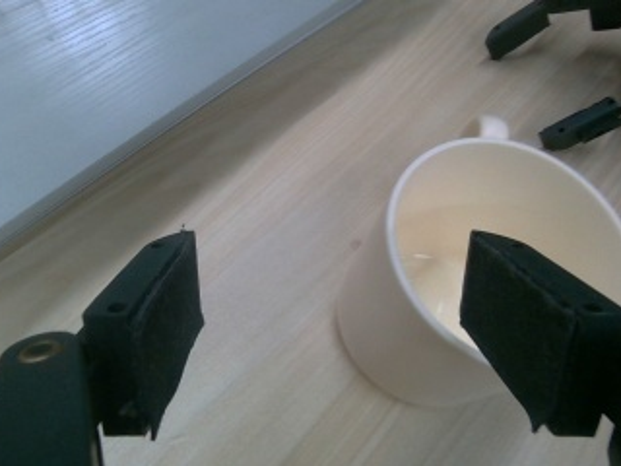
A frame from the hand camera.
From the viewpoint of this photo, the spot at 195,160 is twenty-four centimetres away.
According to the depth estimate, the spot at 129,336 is six centimetres from the camera.
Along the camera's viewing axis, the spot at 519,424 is twenty centimetres out.
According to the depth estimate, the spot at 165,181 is twenty-three centimetres from the camera.
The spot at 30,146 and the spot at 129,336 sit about twenty centimetres from each other.
